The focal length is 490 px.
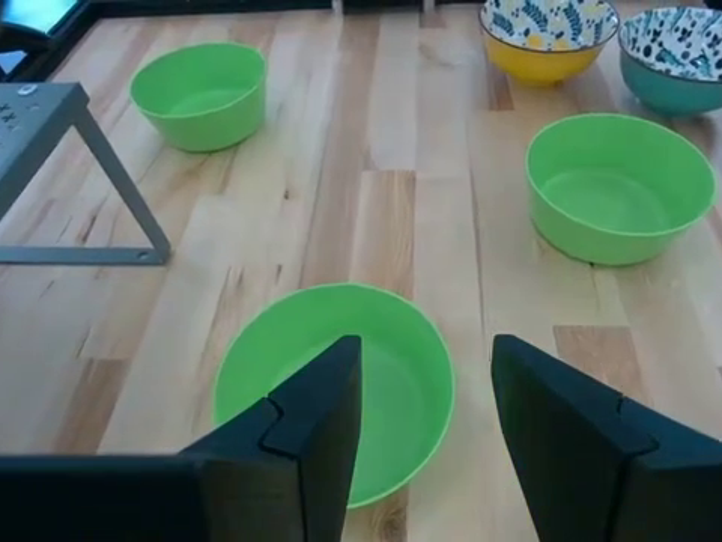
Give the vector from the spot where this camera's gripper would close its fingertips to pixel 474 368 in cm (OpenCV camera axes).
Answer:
(5.2, 3.7, 17.7)

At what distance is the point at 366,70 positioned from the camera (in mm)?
498

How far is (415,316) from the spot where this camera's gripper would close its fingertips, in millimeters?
154

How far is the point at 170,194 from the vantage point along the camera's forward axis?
16.04 inches

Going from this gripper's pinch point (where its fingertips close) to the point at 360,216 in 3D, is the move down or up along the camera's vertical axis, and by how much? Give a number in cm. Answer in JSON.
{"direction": "up", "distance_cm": 6.2}

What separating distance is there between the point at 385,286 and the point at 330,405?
0.257 meters

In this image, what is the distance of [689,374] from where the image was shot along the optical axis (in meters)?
0.269

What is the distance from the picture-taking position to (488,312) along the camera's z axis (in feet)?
1.013

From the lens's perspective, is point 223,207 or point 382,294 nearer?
point 382,294

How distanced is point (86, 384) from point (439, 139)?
0.321 meters

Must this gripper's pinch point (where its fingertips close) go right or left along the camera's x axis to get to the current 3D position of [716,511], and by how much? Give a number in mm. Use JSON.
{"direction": "right", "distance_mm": 17}

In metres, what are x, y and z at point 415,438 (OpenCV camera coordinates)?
(0.029, 0.089, 0.256)

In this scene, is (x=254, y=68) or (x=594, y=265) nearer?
(x=594, y=265)

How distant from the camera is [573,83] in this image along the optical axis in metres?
0.453

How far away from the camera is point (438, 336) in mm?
249

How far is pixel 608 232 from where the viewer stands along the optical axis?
0.284m

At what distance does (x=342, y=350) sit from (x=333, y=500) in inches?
1.11

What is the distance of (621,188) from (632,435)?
1.153ft

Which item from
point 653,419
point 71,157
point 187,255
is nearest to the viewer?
point 653,419

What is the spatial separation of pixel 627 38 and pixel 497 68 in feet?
0.386

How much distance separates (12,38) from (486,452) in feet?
2.077

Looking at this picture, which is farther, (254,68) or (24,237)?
(254,68)

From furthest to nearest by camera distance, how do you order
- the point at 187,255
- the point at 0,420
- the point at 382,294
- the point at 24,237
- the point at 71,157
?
the point at 71,157 → the point at 24,237 → the point at 187,255 → the point at 0,420 → the point at 382,294

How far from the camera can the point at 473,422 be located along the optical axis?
266 millimetres

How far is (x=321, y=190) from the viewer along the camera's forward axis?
0.393m

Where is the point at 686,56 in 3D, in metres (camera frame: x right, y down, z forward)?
(0.295, -0.194, 0.425)

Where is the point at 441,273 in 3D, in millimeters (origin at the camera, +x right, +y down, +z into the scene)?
(55, 2, 331)
